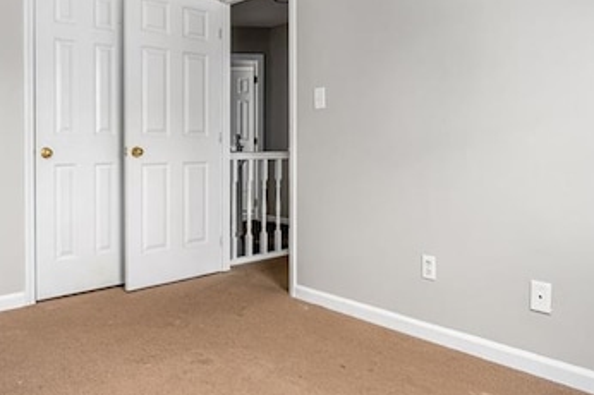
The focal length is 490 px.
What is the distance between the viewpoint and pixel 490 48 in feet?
7.21

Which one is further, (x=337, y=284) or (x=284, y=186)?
(x=284, y=186)

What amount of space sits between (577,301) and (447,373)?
590mm

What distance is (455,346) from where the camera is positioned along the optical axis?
2.45 metres

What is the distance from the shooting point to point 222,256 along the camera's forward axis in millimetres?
3717

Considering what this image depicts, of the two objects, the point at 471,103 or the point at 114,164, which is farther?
the point at 114,164

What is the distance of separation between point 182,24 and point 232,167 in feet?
3.79

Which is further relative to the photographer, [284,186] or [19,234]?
[284,186]

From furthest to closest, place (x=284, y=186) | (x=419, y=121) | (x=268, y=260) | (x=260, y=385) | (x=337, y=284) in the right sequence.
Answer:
(x=284, y=186) → (x=268, y=260) → (x=337, y=284) → (x=419, y=121) → (x=260, y=385)

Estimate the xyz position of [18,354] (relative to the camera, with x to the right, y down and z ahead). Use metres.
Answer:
(-1.27, 0.70, 2.25)

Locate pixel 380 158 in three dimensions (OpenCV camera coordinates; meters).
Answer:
(0.43, -0.22, 2.66)

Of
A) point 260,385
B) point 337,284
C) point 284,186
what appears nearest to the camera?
point 260,385

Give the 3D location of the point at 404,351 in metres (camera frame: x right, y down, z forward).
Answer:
(0.48, 0.69, 2.42)

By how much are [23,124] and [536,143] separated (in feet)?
8.80

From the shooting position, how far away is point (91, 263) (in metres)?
3.15

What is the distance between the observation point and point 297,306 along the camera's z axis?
3.01m

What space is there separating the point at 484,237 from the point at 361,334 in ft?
2.58

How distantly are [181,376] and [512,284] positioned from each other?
4.77 ft

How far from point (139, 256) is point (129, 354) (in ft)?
3.38

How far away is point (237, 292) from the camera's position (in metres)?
3.24

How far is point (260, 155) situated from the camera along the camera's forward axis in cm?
405

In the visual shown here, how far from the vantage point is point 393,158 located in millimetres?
2597

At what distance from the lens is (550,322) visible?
2162 millimetres
